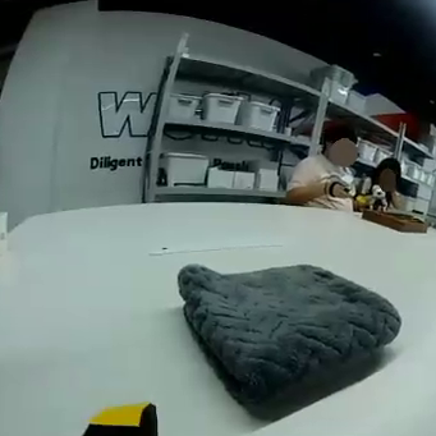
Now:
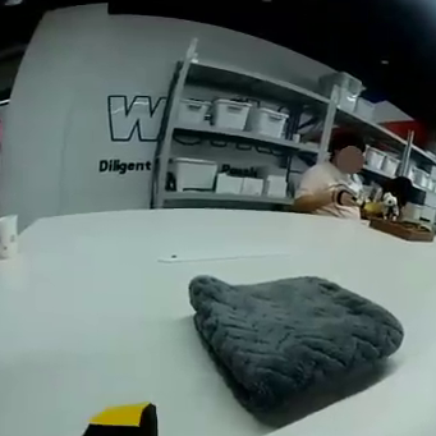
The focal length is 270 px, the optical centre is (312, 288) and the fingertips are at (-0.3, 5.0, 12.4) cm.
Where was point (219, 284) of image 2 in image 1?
[209, 273]
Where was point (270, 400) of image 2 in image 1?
[262, 391]
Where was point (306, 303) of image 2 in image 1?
[300, 291]
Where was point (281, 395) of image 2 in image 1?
[275, 386]
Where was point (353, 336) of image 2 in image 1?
[349, 324]
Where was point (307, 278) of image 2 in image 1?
[300, 266]
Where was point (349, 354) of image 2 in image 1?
[345, 342]
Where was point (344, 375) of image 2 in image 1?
[341, 363]
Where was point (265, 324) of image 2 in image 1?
[257, 312]
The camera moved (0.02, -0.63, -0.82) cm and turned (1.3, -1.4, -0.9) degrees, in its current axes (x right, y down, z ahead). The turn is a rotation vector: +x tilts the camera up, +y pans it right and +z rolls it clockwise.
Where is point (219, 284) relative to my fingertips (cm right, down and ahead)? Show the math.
Same point in image 1: (209, 273)
Lens distortion: small
Without the rotation = (209, 273) rotated by (-1.3, 1.4, 0.9) degrees = (217, 278)
Parallax in y = 278 - 284 = -6 px, too small to triangulate
Depth ~ 29.0 cm
Right of the camera ~ -10.4 cm
Down from the camera ~ -0.5 cm
Offset = (right, down, depth) - fingertips = (-10.4, -0.5, 29.0) - (-0.3, 5.0, 12.4) = (-10.1, -5.5, 16.6) cm
Between the fingers? no
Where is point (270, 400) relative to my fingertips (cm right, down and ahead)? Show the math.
Same point in image 1: (262, 391)
Lens distortion: small
Without the rotation = (262, 391) rotated by (-1.3, 1.4, 0.9) degrees = (267, 397)
Parallax in x = 267 - 270 = -3 px, too small to triangulate
Depth ~ 18.9 cm
Right of the camera ~ -3.1 cm
Down from the camera ~ 8.4 cm
Offset = (right, down, depth) - fingertips = (-3.1, 8.4, 18.9) - (-0.3, 5.0, 12.4) = (-2.8, 3.4, 6.5) cm
Between the fingers? no
